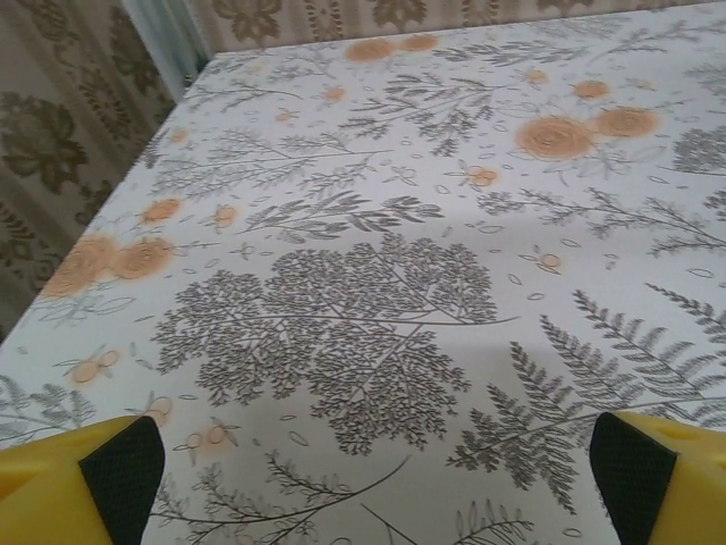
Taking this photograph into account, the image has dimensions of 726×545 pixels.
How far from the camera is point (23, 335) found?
0.726 feet

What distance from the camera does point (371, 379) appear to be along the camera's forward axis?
176mm

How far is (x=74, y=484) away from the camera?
6.9 cm

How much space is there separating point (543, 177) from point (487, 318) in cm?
9.5

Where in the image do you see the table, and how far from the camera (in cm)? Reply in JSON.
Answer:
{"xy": [374, 227], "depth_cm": 23.0}

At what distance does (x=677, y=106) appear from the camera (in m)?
0.253

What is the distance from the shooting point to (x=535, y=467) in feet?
0.480

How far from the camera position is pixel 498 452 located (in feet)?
0.496

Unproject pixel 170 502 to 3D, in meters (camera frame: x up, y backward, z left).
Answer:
(-0.083, -0.158, 0.071)

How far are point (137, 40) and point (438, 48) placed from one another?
0.906 ft

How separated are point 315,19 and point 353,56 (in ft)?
0.306

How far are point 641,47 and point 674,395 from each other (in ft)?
0.845

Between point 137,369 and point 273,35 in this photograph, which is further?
point 273,35

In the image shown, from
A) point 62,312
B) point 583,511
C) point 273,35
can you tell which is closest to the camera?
point 583,511

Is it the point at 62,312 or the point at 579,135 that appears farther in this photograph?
the point at 579,135

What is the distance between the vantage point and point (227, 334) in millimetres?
201

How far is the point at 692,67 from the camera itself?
0.274 meters

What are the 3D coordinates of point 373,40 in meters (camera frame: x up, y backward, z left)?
(0.196, -0.369, -0.006)
